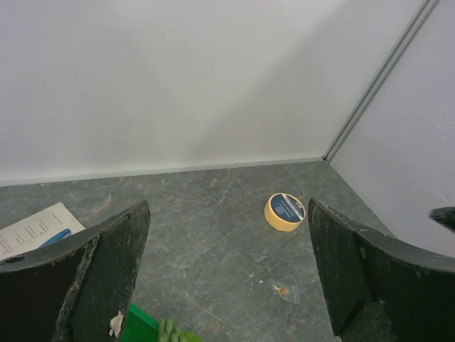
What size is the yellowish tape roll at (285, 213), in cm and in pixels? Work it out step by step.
Real span: about 9.6 cm
Edges: (269, 200), (299, 224)
Apparent span = sqrt((299 - 269)^2 + (224 - 200)^2) = 38 px
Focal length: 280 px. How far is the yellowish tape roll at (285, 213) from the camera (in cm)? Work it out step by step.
Distance = focal length * real span / apparent span = 280 * 9.6 / 38 = 70.7 cm
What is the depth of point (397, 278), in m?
0.071
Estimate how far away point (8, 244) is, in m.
0.465
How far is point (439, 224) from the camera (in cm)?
77.0
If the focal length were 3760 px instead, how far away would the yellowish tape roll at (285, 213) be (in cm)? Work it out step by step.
Distance = focal length * real span / apparent span = 3760 * 9.6 / 38 = 949.9 cm
